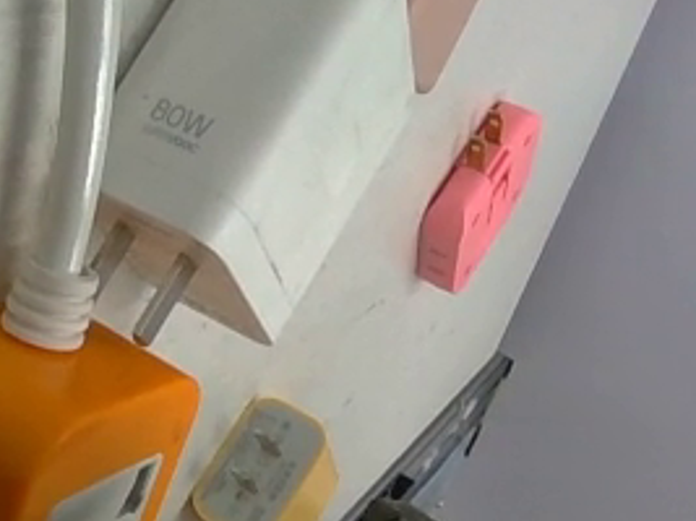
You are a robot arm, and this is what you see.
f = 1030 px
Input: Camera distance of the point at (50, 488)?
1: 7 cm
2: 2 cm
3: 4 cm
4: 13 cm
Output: 4
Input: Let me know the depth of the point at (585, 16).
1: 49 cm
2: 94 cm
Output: 1
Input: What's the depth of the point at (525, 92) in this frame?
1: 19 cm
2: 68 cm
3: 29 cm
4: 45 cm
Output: 4
